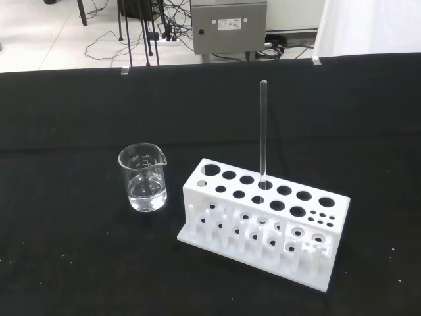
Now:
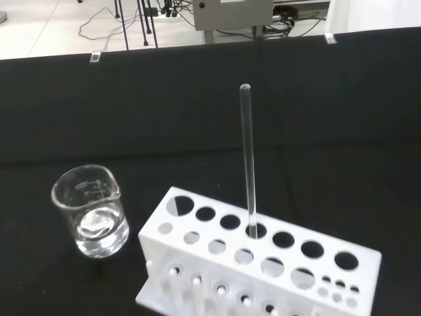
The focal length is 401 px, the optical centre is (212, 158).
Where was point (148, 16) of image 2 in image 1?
[152, 40]
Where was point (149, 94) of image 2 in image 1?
[173, 99]
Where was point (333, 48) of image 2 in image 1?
[318, 69]
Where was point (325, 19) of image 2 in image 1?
[311, 47]
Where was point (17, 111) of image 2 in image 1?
[66, 110]
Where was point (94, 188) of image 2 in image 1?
[143, 161]
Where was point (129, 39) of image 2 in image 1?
[133, 60]
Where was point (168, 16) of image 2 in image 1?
[168, 40]
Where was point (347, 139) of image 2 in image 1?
[329, 134]
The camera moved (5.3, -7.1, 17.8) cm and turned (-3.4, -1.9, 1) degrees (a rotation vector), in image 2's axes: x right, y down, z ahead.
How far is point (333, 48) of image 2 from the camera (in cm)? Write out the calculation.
In image 1: (318, 69)
Lens distortion: small
Corrected for the turn = (318, 69) rotated by (3.4, 1.9, -1) degrees = (332, 41)
Disparity in y = 41 - 48 = -7 px, too small to triangulate
Depth by eye ≈ 82.6 cm
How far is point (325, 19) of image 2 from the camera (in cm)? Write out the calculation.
In image 1: (311, 47)
Lens distortion: small
Corrected for the turn = (311, 47) rotated by (3.4, 1.9, -1) degrees = (325, 18)
Disparity in y = 18 - 19 = -1 px, too small to triangulate
Depth by eye ≈ 251.5 cm
